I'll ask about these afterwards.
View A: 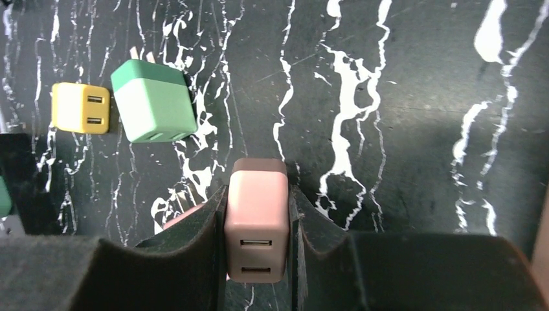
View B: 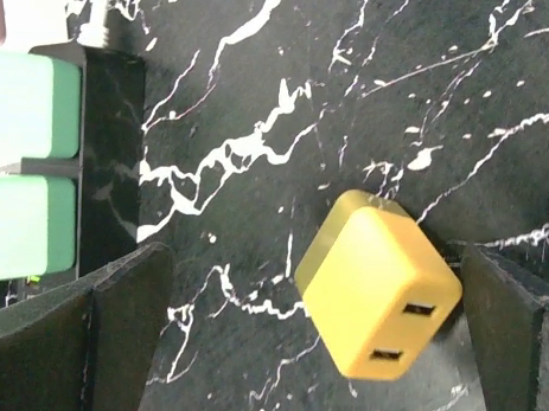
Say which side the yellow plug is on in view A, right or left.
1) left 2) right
1)
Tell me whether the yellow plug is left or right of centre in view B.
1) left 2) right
2)
